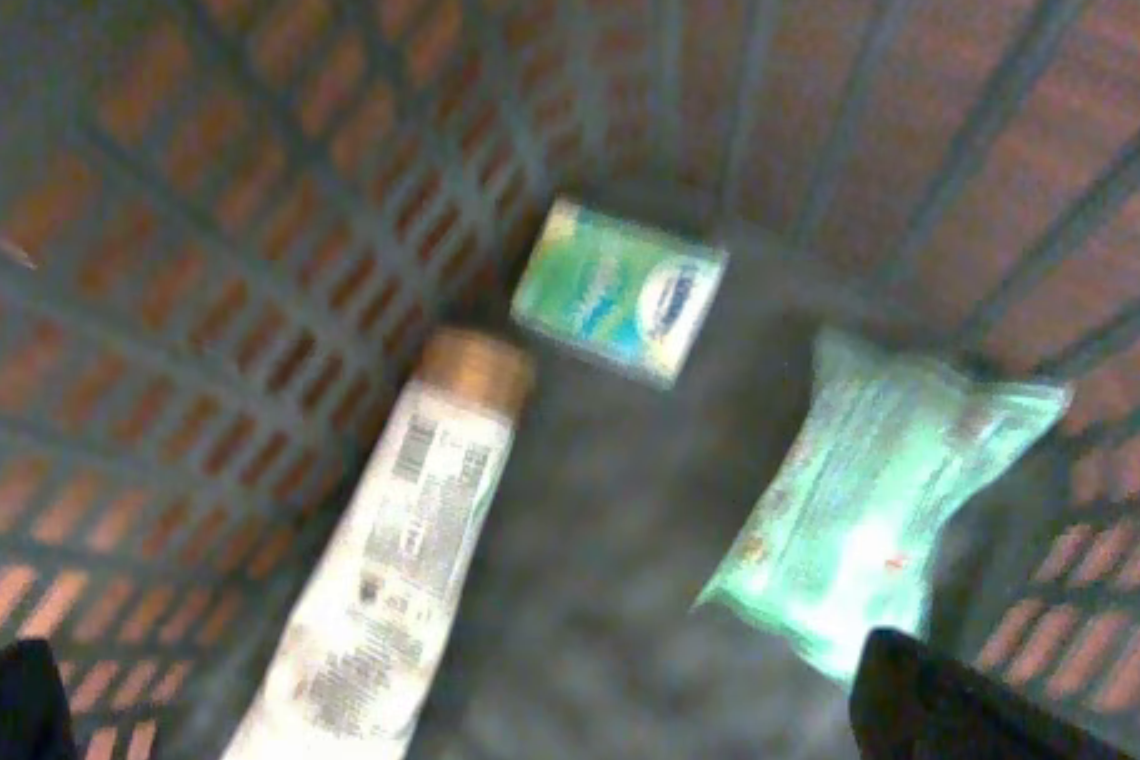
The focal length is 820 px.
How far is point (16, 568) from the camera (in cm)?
23.8
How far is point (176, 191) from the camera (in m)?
0.208
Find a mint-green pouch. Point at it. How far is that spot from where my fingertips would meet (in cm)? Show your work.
Where the fingertips would meet: at (457, 679), depth: about 9.5 cm
Mint-green pouch: at (916, 436), depth: about 28.6 cm
Forward = object depth - fingertip depth = 28.6 - 9.5 = 19.1 cm
Right of the fingertips: about 16.1 cm
Down from the fingertips: about -1.8 cm
Distance = sqrt(forward^2 + right^2 + down^2) = sqrt(19.1^2 + 16.1^2 + (-1.8)^2) = 25.0 cm
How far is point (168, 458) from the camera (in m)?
0.265
